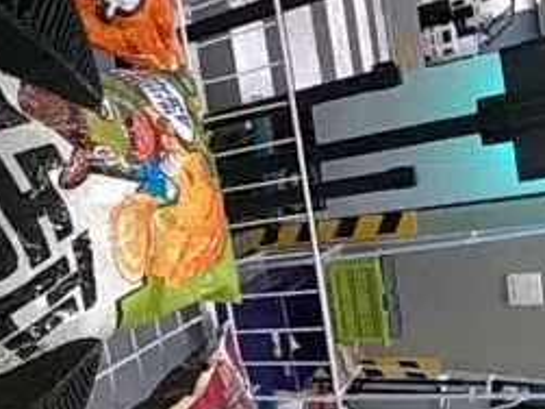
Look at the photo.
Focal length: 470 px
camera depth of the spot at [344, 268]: 1.69m
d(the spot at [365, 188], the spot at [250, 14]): 0.68m
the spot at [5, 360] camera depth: 0.17m
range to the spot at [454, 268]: 1.86m
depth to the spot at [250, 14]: 1.56m
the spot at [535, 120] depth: 1.04m
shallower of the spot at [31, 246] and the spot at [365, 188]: the spot at [31, 246]
